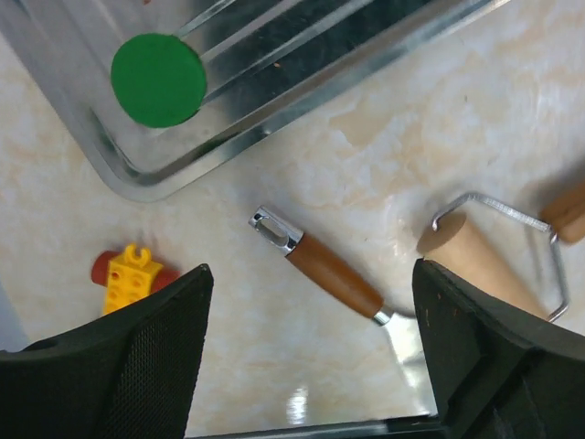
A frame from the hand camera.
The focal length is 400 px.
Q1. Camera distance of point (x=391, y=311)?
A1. 0.283 m

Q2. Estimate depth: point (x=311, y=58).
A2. 0.254 m

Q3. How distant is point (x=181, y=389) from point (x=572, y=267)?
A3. 0.275 m

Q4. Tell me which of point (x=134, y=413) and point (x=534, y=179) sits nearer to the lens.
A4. point (x=134, y=413)

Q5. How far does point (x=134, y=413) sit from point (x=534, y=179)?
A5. 0.265 m

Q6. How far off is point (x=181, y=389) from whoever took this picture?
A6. 0.113 m

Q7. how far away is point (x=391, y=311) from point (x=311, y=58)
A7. 0.183 m

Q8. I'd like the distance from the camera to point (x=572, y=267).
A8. 0.265 m

